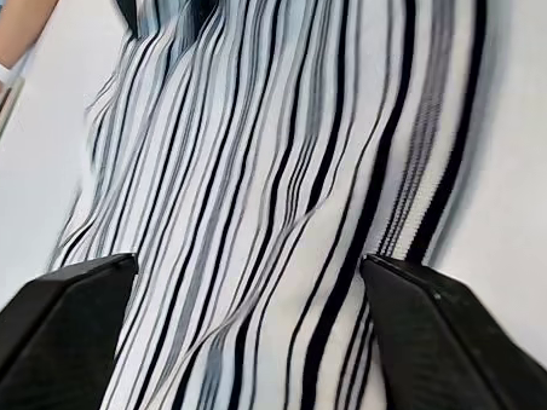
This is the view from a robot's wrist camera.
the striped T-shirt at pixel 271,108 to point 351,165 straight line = 60 mm
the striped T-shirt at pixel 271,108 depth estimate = 165 mm
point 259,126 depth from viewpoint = 166 mm
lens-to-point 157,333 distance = 150 mm
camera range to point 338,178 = 121 mm
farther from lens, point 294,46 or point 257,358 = Point 294,46
